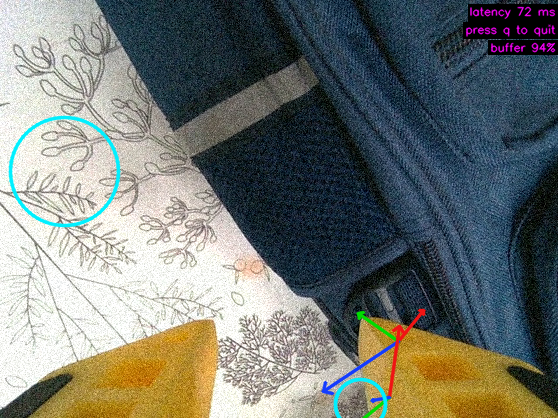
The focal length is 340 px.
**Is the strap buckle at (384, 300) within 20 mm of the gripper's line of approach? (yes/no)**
No.

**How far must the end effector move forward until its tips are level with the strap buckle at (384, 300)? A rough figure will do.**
Around 35 mm.

